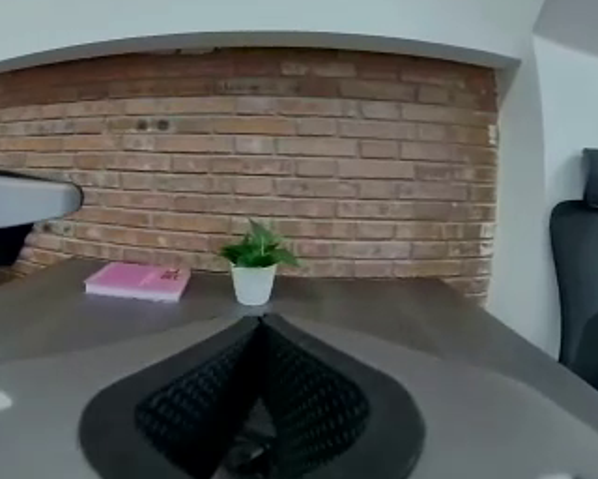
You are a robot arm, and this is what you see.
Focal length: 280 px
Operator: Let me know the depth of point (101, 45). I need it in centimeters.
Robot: 54.7 centimeters
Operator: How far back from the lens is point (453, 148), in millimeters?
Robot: 778 millimeters
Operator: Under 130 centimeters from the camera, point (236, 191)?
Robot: yes
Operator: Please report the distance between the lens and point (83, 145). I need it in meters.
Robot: 0.707 meters
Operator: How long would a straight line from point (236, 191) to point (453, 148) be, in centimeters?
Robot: 66.1 centimeters
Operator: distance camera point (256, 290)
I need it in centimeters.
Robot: 63.9 centimeters
